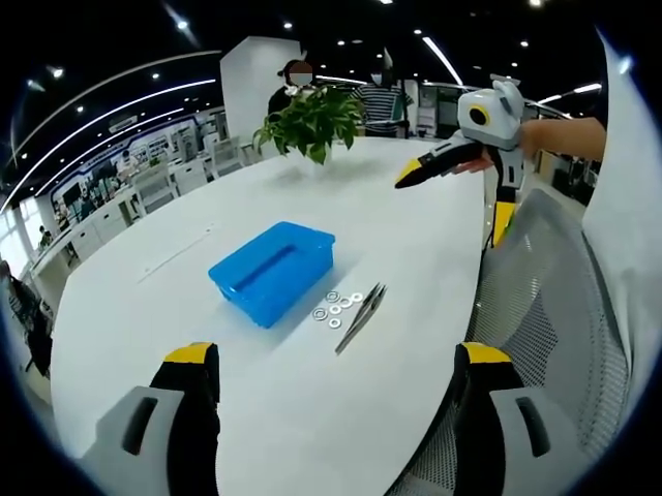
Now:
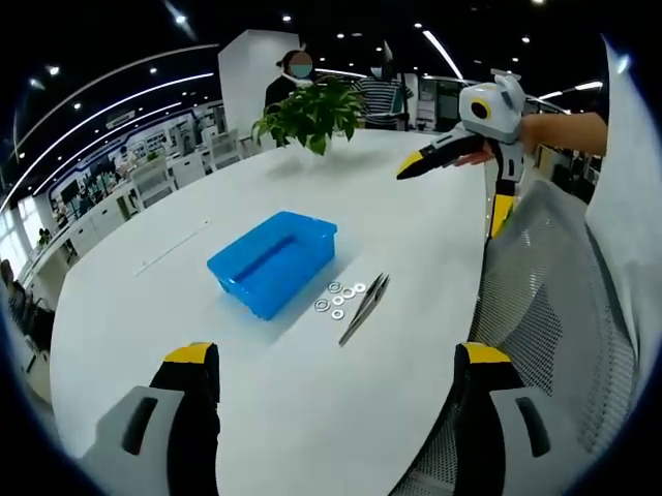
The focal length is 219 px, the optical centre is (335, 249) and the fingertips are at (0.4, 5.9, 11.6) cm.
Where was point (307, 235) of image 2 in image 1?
[306, 245]
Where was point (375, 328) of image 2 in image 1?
[372, 336]
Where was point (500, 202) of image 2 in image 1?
[501, 208]
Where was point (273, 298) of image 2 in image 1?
[273, 306]
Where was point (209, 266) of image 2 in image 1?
[210, 274]
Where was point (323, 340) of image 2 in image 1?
[320, 348]
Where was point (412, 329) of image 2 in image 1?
[408, 338]
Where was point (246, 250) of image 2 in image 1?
[247, 259]
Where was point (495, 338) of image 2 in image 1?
[492, 344]
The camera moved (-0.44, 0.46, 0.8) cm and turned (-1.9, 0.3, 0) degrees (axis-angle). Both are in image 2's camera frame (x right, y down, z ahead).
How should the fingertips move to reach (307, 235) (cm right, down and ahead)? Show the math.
Same point in image 1: (306, 245)
Lens distortion: small
Without the rotation = (306, 245) rotated by (1.9, -0.3, 0) degrees = (305, 238)
Shift in y = 238 − 235 = 3 px, too small to triangulate
Depth ≈ 36.3 cm
Right of the camera = (x − centre x) × depth ÷ focal length = (307 − 335) × 36.3 ÷ 219 = -4.6 cm
Down from the camera = (y − centre y) × depth ÷ focal length = (235 − 249) × 36.3 ÷ 219 = -2.3 cm
From the fingertips = (right, down, depth) − fingertips = (-4.6, -2.3, 36.3) − (0.4, 5.9, 11.6) = (-5.0, -8.2, 24.7) cm
Between the fingers? no
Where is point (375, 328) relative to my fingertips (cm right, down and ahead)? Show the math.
Same point in image 1: (372, 336)
Lens distortion: small
Without the rotation = (372, 336) rotated by (1.9, -0.3, 0) degrees = (370, 328)
Shift in x = 370 − 375 = -5 px, too small to triangulate
Depth ≈ 23.5 cm
Right of the camera ≈ 4.6 cm
Down from the camera ≈ 9.0 cm
From the fingertips = (right, down, depth) − fingertips = (4.6, 9.0, 23.5) − (0.4, 5.9, 11.6) = (4.2, 3.1, 11.9) cm
Between the fingers? no
